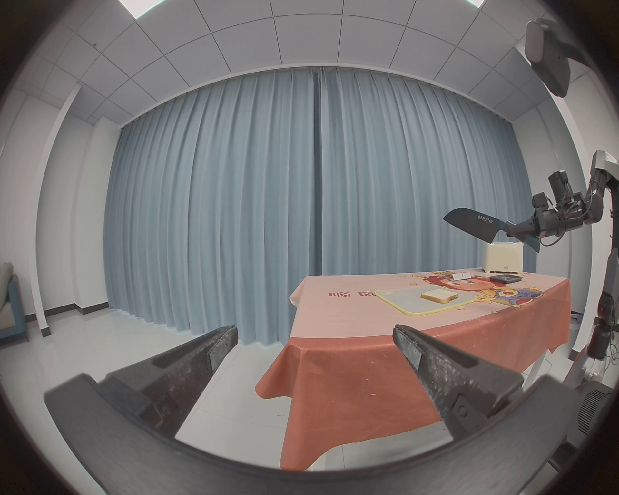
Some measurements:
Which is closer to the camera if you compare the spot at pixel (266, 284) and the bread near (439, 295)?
the bread near (439, 295)
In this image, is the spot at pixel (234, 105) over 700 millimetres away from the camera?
yep
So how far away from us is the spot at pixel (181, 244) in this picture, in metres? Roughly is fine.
1.34 metres
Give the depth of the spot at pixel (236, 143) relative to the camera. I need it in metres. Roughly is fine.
1.32 metres
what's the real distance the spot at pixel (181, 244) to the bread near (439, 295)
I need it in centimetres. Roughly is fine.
184 centimetres
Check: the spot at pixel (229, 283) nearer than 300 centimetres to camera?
yep
